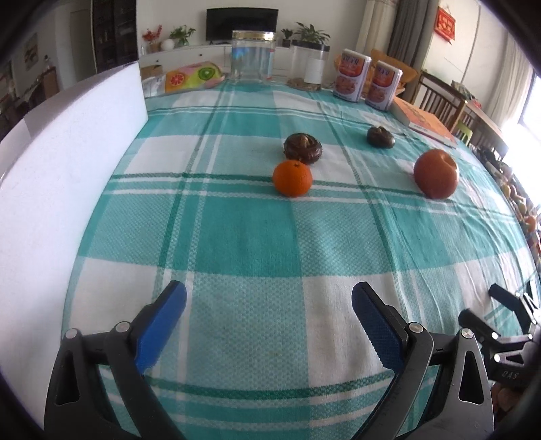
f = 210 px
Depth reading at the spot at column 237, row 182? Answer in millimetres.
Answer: approx. 188 mm
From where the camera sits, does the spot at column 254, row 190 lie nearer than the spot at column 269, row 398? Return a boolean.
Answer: false
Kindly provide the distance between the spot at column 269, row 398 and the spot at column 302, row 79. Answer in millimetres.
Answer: approx. 501 mm
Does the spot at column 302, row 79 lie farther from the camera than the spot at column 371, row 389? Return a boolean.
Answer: true
